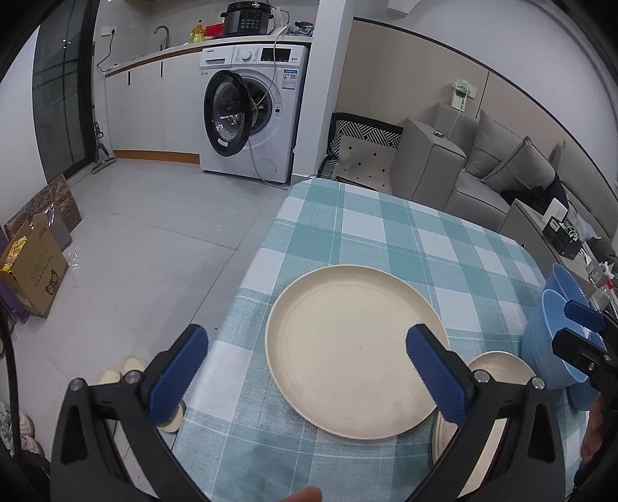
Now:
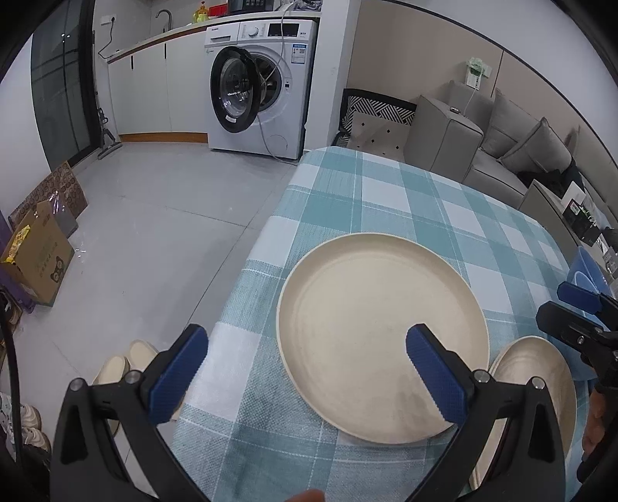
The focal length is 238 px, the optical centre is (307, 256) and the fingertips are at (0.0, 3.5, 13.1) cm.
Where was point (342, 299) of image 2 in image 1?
[321, 322]
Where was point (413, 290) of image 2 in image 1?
[383, 314]
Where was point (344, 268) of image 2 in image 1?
[323, 296]
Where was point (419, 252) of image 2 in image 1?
[390, 281]
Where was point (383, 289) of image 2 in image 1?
[357, 314]
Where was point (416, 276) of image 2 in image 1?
[387, 302]
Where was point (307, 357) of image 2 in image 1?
[292, 369]
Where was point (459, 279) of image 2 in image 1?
[426, 303]
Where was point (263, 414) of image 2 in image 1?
[255, 415]
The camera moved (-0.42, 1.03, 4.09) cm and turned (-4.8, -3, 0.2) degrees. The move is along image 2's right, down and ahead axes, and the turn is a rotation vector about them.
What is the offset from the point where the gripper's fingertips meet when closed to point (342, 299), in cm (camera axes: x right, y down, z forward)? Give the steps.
Match in image 1: (321, 322)
Lens distortion: small
With the camera's turn undone = (321, 322) rotated by (4.8, 3, -0.2) degrees = (333, 301)
Parallax in x = 333 - 342 = -9 px, too small to triangulate
Depth by eye ~ 20.7 cm
Right of the camera = (x - centre x) * depth / focal length = (342 - 307) * 20.7 / 238 = 3.0 cm
Down from the camera = (y - centre y) * depth / focal length = (299 - 256) * 20.7 / 238 = 3.7 cm
Offset = (right, down, depth) - fingertips = (3.0, 3.7, 20.7) - (0.0, 3.5, 13.1) = (3.0, 0.2, 7.6) cm
Would closing now pinch that exact spot? no
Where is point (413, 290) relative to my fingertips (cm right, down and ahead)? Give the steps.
Match in image 1: (383, 314)
Lens distortion: too large to triangulate
Depth by eye ~ 22.2 cm
Right of the camera ~ 10.7 cm
Down from the camera ~ 3.4 cm
Offset = (right, down, depth) - fingertips = (10.7, 3.4, 22.2) - (0.0, 3.5, 13.1) = (10.7, -0.1, 9.1) cm
Would closing now pinch that exact spot? no
